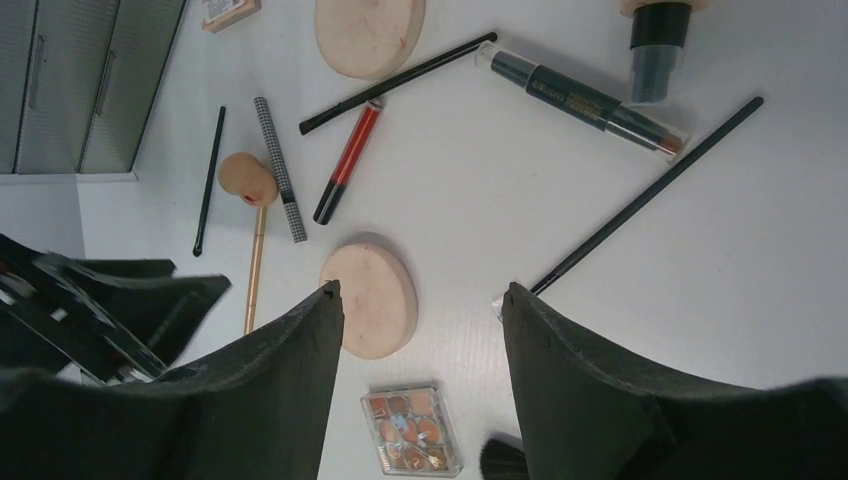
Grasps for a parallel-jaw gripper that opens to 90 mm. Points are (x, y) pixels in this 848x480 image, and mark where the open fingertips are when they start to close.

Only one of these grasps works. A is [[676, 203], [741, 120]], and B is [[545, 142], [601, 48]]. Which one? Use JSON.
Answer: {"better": "B", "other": "misses"}

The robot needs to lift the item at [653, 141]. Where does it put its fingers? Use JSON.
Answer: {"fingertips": [[555, 131], [593, 63]]}

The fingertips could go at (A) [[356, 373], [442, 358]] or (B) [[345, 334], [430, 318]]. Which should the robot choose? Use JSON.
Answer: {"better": "B", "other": "misses"}

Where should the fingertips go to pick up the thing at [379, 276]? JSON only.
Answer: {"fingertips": [[346, 332], [423, 289]]}

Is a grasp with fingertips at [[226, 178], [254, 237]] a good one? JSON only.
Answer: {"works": false, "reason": "misses"}

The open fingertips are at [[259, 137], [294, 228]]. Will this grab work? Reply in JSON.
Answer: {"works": false, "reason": "slips"}

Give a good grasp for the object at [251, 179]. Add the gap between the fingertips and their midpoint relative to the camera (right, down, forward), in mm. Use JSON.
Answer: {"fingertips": [[246, 148], [278, 208]], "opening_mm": 64, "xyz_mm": [-144, -54, 374]}

